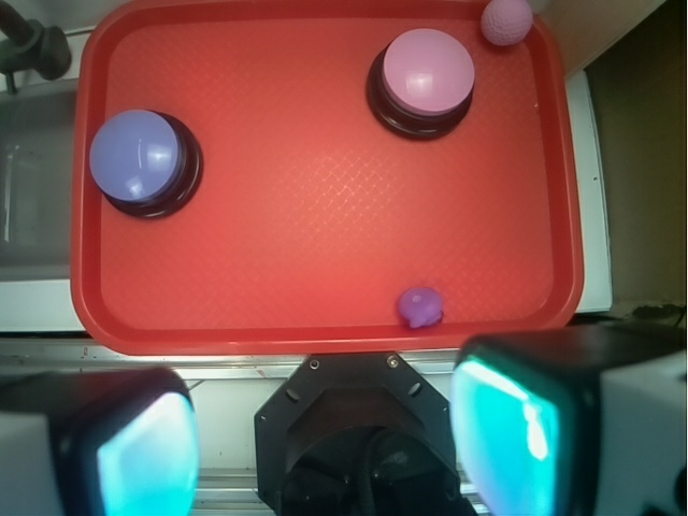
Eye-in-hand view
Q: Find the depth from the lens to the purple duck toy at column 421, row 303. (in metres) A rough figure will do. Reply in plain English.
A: The purple duck toy at column 421, row 303 has a depth from the camera of 0.27 metres.
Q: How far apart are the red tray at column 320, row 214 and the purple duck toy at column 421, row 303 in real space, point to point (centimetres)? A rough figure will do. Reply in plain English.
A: In the real scene, the red tray at column 320, row 214 and the purple duck toy at column 421, row 303 are separated by 11 centimetres, point to point.
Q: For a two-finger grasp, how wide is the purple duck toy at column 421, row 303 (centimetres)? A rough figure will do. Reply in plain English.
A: The purple duck toy at column 421, row 303 has a width of 3 centimetres.
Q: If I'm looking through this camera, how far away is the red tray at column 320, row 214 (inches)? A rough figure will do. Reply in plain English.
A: Measured from the camera, the red tray at column 320, row 214 is 12 inches away.
